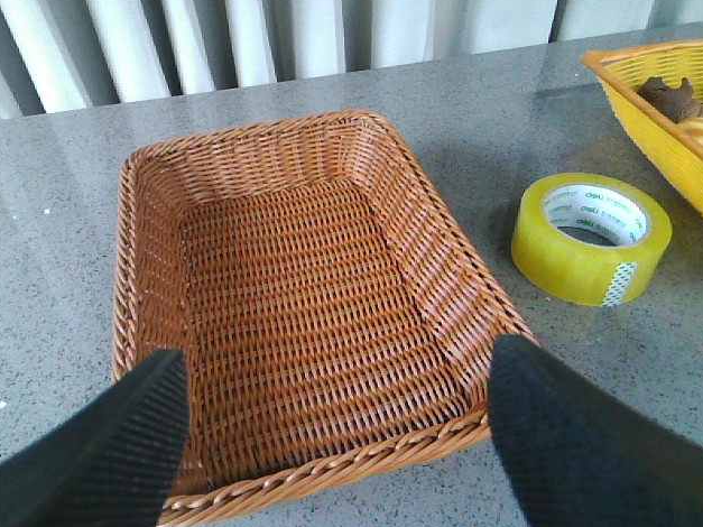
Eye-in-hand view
In terms of distance from the camera, does the spot at pixel (577, 179) exceed the spot at pixel (54, 461)?
Answer:
Yes
In terms of distance from the camera, does the spot at pixel (519, 135) exceed the spot at pixel (127, 184)?
Answer:
Yes
In terms of distance from the camera, does the spot at pixel (638, 290) exceed the spot at pixel (225, 151)?
Answer:
No
